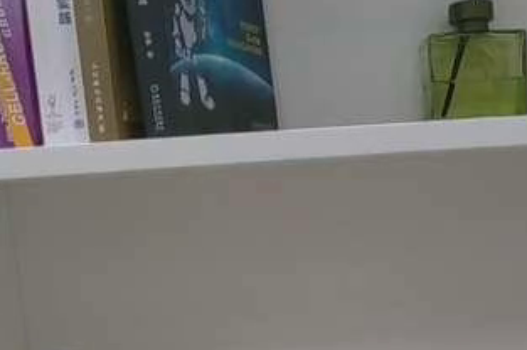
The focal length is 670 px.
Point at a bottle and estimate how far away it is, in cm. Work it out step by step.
Position in the image: (477, 66)
Endpoints: (424, 60), (525, 56)
Apparent size = √((525 − 424)² + (60 − 56)²) = 101 px
Real size ≈ 9.2 cm
Distance from the camera = focal length × real size ÷ apparent size = 670 × 9.2 ÷ 101 = 61.0 cm
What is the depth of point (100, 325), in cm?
65.0
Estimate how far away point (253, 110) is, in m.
0.566
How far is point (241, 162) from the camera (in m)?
0.378
